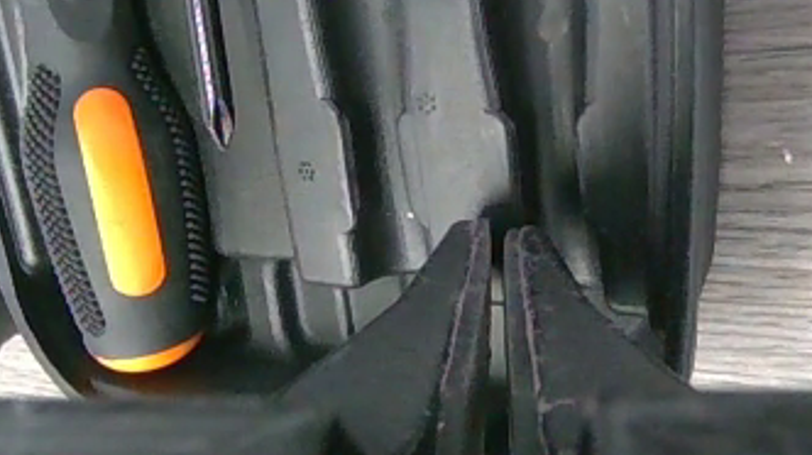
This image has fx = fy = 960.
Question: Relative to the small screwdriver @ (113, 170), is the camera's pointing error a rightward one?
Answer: yes

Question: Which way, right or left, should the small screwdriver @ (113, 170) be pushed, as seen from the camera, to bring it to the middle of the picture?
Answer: right

